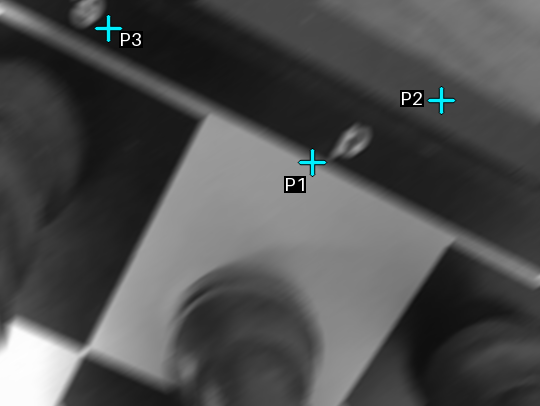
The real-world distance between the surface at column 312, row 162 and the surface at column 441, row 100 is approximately 1.5 cm.
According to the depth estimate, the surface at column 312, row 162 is 8.7 cm from the camera.
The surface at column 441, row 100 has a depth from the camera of 8.7 cm.
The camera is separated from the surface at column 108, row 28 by 8.0 cm.
